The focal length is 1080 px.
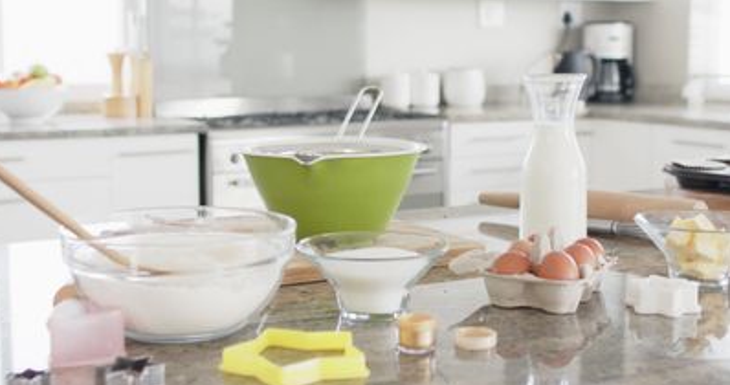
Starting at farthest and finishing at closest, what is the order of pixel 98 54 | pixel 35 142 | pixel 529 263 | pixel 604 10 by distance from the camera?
pixel 604 10 > pixel 98 54 > pixel 35 142 > pixel 529 263

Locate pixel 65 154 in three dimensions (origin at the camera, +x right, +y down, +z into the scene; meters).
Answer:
(-0.95, -0.12, 3.46)

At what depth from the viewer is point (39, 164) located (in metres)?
3.43

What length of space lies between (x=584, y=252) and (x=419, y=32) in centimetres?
364

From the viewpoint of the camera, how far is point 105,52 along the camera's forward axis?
4262mm

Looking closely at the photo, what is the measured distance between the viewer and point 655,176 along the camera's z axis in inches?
166

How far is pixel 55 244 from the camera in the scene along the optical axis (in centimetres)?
170

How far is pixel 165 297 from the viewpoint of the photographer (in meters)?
1.06

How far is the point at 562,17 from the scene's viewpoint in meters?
5.16

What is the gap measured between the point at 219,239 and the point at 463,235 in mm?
645

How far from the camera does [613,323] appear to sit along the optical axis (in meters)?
1.18

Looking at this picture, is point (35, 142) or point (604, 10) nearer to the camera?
point (35, 142)

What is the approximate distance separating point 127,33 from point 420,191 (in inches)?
51.5

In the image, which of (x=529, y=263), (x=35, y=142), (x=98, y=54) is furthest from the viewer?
(x=98, y=54)

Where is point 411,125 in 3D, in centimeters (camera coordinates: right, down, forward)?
(17, -25, 401)

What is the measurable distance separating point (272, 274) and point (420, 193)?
302 centimetres

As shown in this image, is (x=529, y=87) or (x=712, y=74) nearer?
(x=529, y=87)

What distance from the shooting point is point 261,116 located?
13.8 feet

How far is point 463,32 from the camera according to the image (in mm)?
4904

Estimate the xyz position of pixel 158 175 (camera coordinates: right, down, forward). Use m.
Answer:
(-0.68, -0.06, 3.61)

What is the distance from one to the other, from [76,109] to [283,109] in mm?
835

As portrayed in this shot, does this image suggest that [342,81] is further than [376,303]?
Yes

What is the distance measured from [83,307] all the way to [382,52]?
375 cm
